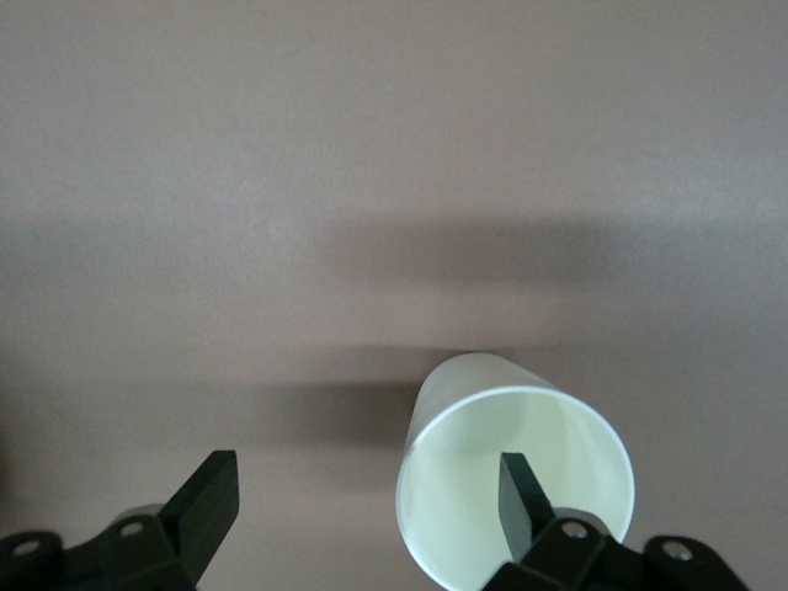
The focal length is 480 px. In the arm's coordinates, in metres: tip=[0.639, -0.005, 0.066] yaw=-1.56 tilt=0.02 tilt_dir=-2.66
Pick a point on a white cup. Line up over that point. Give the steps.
White cup: pixel (450, 498)
Where the gripper would land: (375, 412)
Offset right in the picture ≈ 0.032 m
Offset up in the picture ≈ -0.027 m
Picture right, in the arm's axes = (cos(yaw), sin(yaw)) = (cos(-1.56), sin(-1.56)) = (0.011, -1.000)
Picture up, in the arm's axes = (-sin(yaw), cos(yaw)) = (1.000, 0.011)
Move = offset right × picture right + offset up × picture up = 0.032 × (0.011, -1.000) + (-0.027) × (1.000, 0.011) = (-0.027, -0.032) m
Target = tip + move = (0.639, -0.005) + (-0.027, -0.032) = (0.612, -0.037) m
Length of the move = √((-0.027)² + (-0.032)²) = 0.042 m
Lined up to begin with (within 0.02 m)? 0.042 ≥ 0.02, so no
